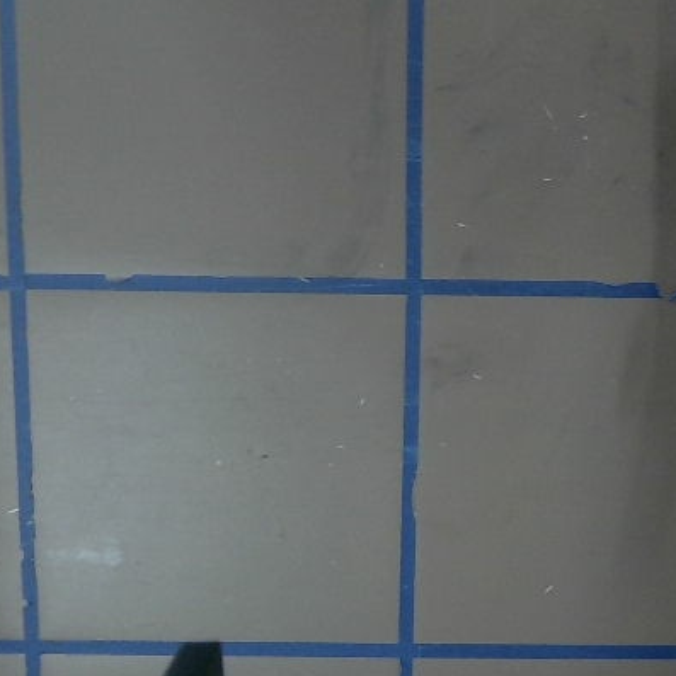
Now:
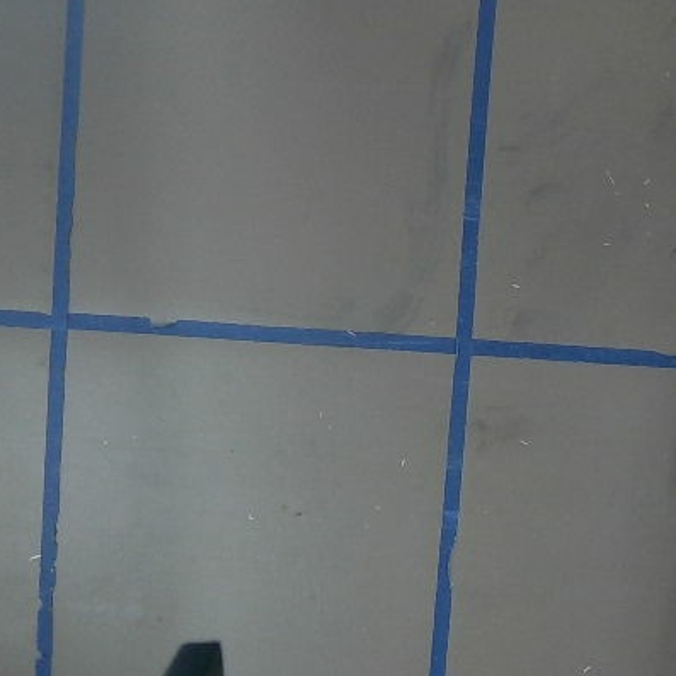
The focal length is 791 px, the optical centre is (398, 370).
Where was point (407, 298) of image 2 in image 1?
[356, 242]
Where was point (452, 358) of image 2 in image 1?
[403, 298]
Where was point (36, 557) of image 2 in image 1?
[14, 511]
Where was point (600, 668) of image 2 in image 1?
[560, 586]
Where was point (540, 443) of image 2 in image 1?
[492, 376]
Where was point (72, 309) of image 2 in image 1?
[28, 269]
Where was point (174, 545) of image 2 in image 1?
[146, 493]
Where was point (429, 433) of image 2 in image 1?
[385, 372]
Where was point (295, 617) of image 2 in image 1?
[267, 554]
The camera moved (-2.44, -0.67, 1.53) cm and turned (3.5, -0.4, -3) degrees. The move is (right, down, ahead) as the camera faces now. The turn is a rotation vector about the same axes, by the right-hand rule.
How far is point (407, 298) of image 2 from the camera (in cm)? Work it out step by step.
In image 1: (356, 242)
Lens distortion: small
With the camera's turn undone = (356, 242) rotated by (-3.5, 0.4, 3) degrees = (367, 289)
Shift in x = 367 - 407 = -40 px
Pixels from centre = 367 - 398 = -31 px
Depth = (focal length × move right - pixels from centre × move ahead) / shift = (791 × (-2.44) - (-31) × 1.53) / (-40) = (-1930.04 - (-47.43)) / (-40) = -1882.61 / (-40) = 47.1 cm
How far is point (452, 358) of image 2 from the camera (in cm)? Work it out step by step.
In image 1: (403, 298)
Lens distortion: small
With the camera's turn undone = (403, 298) rotated by (-3.5, 0.4, 3) degrees = (411, 347)
Shift in x = 411 - 452 = -41 px
Pixels from centre = 411 - 398 = 13 px
Depth = (focal length × move right - pixels from centre × move ahead) / shift = (791 × (-2.44) - 13 × 1.53) / (-41) = (-1930.04 - 19.89) / (-41) = -1949.93 / (-41) = 47.6 cm
